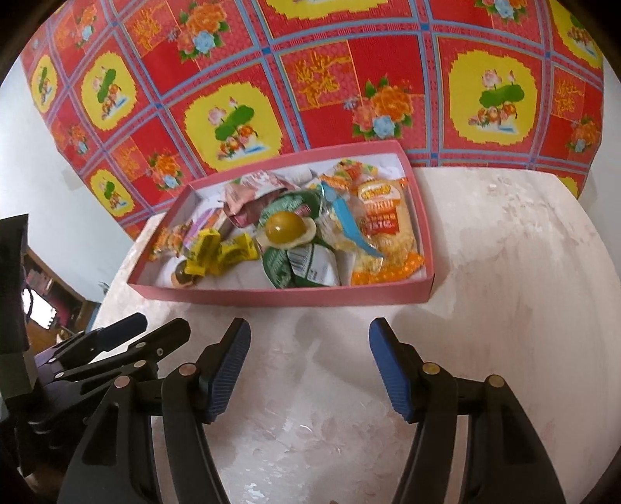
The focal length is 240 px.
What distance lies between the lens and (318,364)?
0.139m

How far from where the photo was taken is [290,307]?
16.8cm

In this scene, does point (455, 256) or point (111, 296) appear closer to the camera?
point (455, 256)

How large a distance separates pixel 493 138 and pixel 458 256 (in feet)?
0.538

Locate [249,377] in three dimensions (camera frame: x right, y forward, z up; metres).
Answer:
(-0.042, 0.144, -0.080)

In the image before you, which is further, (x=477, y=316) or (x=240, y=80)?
(x=240, y=80)

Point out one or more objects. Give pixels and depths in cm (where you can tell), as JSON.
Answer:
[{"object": "round marble table", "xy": [524, 291]}, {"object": "orange noodle pack", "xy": [382, 233], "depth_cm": 15.8}, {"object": "shallow pink tray", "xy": [280, 297], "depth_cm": 15.4}, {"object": "yellow jelly cup", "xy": [285, 229], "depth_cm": 15.2}]

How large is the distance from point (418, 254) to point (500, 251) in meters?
0.076

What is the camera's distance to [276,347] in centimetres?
15.3

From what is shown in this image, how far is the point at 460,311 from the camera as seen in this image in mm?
131

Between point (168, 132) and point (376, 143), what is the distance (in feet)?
0.828

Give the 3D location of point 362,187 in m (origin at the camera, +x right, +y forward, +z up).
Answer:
(0.044, 0.194, 0.062)

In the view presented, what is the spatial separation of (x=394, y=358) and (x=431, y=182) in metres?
0.199

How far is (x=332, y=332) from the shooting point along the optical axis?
149 millimetres

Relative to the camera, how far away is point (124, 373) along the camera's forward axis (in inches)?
3.02

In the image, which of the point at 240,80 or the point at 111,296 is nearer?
the point at 240,80

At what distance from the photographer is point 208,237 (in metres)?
0.198

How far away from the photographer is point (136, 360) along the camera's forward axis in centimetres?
9.9
